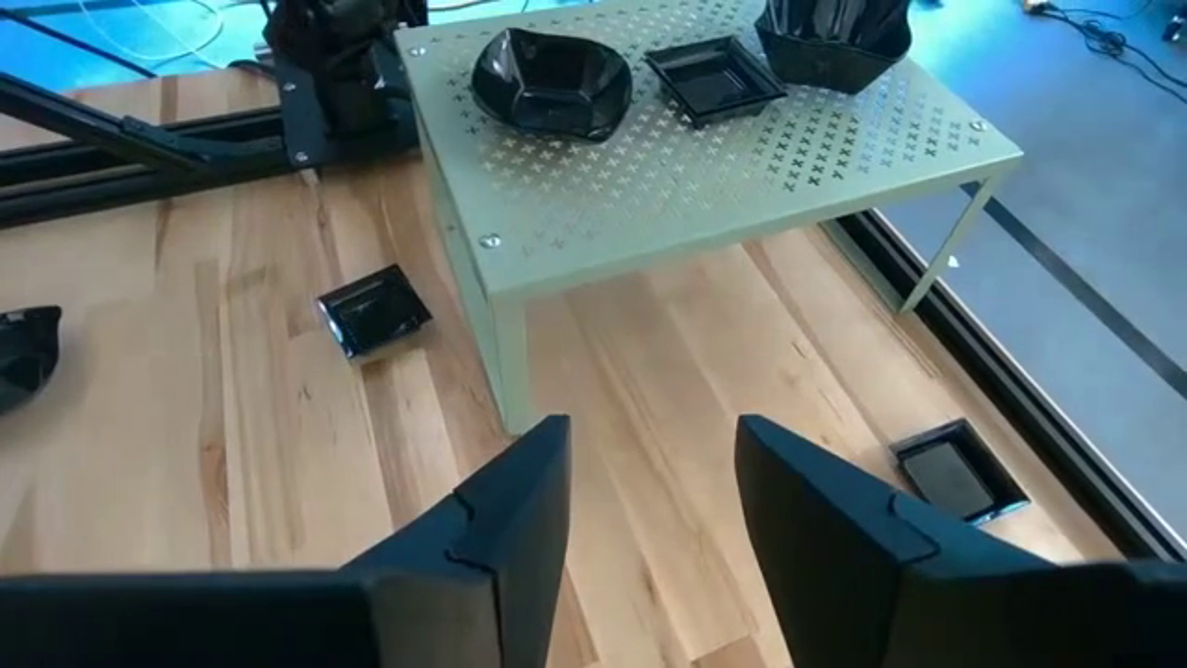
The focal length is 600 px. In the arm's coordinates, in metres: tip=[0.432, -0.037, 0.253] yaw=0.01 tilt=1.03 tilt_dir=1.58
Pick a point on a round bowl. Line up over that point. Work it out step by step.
Round bowl: at (546, 84)
Where the gripper would land: below the image
Gap right in the image ~ -0.044 m
Gap up in the image ~ 0.247 m
Image right, in the arm's axes = (cos(yaw), sin(yaw)) = (cos(0.01), sin(0.01)) = (1.000, 0.010)
Image up, in the arm's axes = (-sin(yaw), cos(yaw)) = (-0.010, 1.000)
Move = gap right * image right + gap up * image up = -0.044 * (1.000, 0.010) + 0.247 * (-0.010, 1.000) = (-0.046, 0.247) m
Goal = tip + move = (0.432, -0.037) + (-0.046, 0.247) = (0.386, 0.210) m
Distance to move = sqrt((-0.046)**2 + 0.247**2) = 0.251 m
Lined up to begin with (within 0.02 m)? 0.251 >= 0.02, so no
